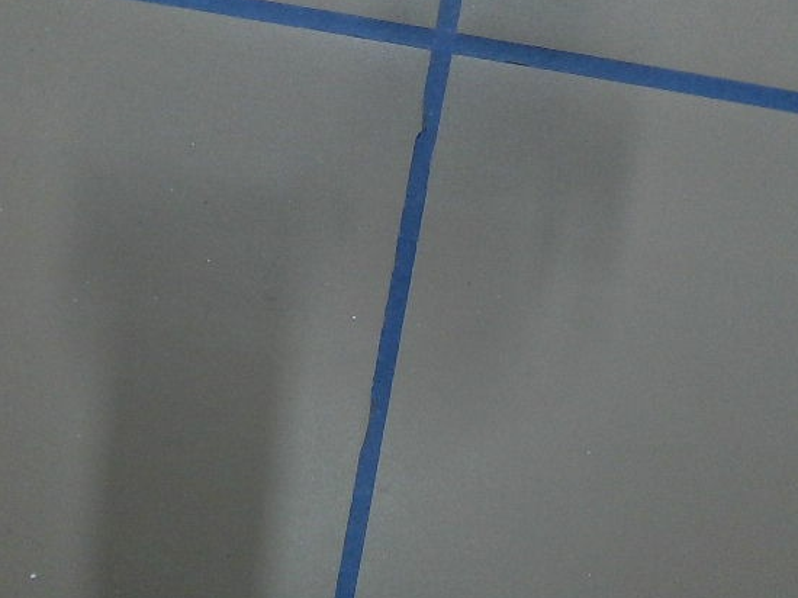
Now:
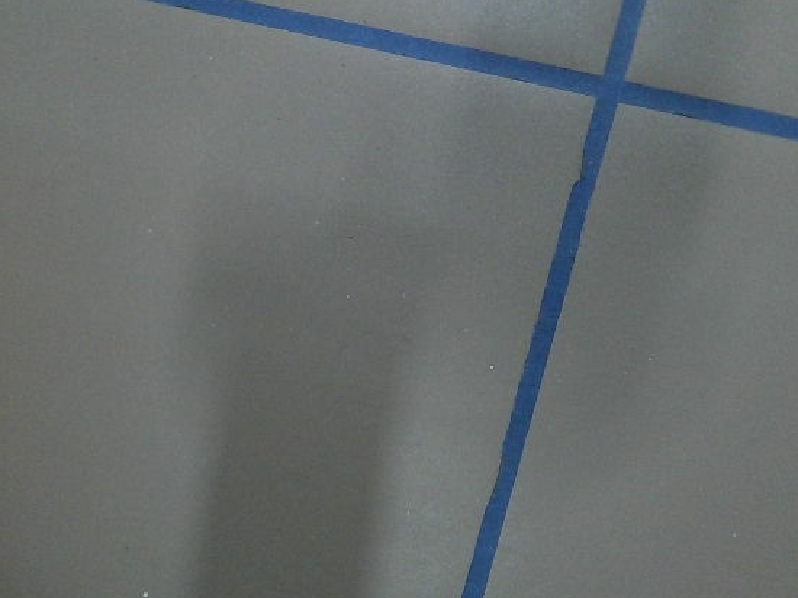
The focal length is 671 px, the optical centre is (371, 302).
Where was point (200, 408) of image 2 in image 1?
[71, 384]
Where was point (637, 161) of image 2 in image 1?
[474, 110]
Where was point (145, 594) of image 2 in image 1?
[33, 575]
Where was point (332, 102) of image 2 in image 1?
[176, 67]
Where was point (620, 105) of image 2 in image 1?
[453, 56]
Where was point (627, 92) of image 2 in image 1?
[459, 43]
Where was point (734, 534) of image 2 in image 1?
[589, 452]
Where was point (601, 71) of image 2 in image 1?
[433, 24]
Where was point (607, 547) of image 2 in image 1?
[475, 477]
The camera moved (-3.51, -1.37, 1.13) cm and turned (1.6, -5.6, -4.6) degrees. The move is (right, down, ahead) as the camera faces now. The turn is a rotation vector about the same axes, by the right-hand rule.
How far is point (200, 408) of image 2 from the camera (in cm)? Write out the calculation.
Same point in image 1: (71, 384)
Lens distortion: small
Without the rotation = (71, 384) rotated by (-1.6, 5.6, 4.6) degrees = (140, 379)
Shift in x = 140 - 200 = -60 px
Pixels from centre = 140 - 371 = -231 px
Depth = (focal length * move right - pixels from centre * move ahead) / shift = (671 * (-3.51) - (-231) * 1.13) / (-60) = (-2355.21 - (-261.03)) / (-60) = -2094.18 / (-60) = 34.9 cm
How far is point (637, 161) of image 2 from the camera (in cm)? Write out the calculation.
Same point in image 1: (474, 110)
Lens distortion: small
Without the rotation = (474, 110) rotated by (-1.6, 5.6, 4.6) degrees = (556, 138)
Shift in x = 556 - 637 = -81 px
Pixels from centre = 556 - 371 = 185 px
Depth = (focal length * move right - pixels from centre * move ahead) / shift = (671 * (-3.51) - 185 * 1.13) / (-81) = (-2355.21 - 209.05) / (-81) = -2564.26 / (-81) = 31.7 cm
